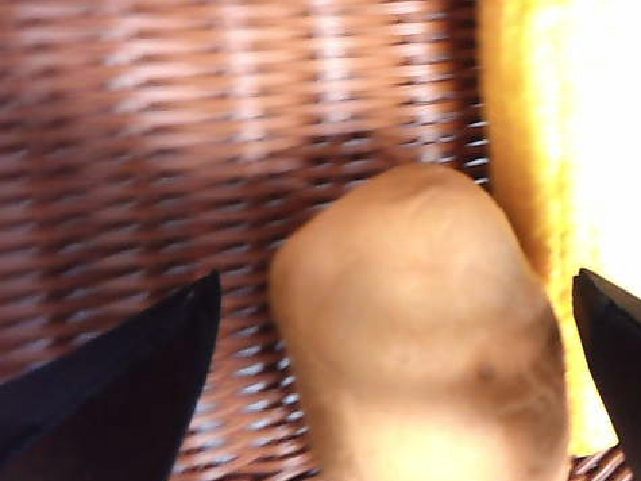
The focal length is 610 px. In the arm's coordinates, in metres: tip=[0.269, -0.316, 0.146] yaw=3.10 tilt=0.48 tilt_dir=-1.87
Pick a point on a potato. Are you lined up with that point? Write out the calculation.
Potato: pixel (416, 330)
Going straight down, the gripper lands at: (398, 291)
Offset right in the image ≈ 0.001 m
Offset up in the image ≈ -0.006 m
Image right, in the arm's axes = (cos(yaw), sin(yaw)) = (cos(3.10), sin(3.10)) = (-0.999, 0.042)
Image up, in the arm's axes = (-sin(yaw), cos(yaw)) = (-0.042, -0.999)
Move = offset right · image right + offset up · image up = 0.001 · (-0.999, 0.042) + (-0.006) · (-0.042, -0.999) = (-0.001, 0.006) m
Target = tip + move = (0.269, -0.316) + (-0.001, 0.006) = (0.268, -0.310) m
Length of the move = √((-0.001)² + 0.006²) = 0.006 m
Lined up (within 0.02 m)? 0.006 < 0.02, so yes
